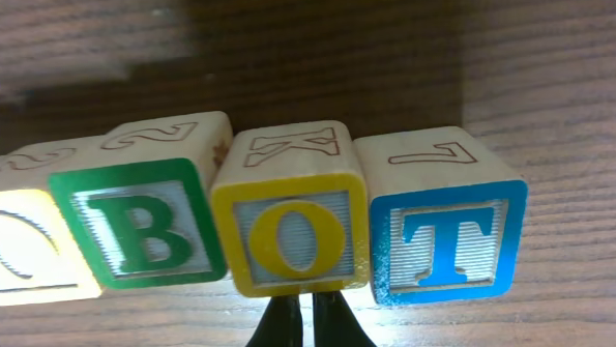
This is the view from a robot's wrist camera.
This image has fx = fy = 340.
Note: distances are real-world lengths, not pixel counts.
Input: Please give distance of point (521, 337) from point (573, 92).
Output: 9.2cm.
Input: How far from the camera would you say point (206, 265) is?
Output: 7.1cm.
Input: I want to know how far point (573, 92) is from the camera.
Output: 8.7cm.
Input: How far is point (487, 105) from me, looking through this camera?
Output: 8.8cm.
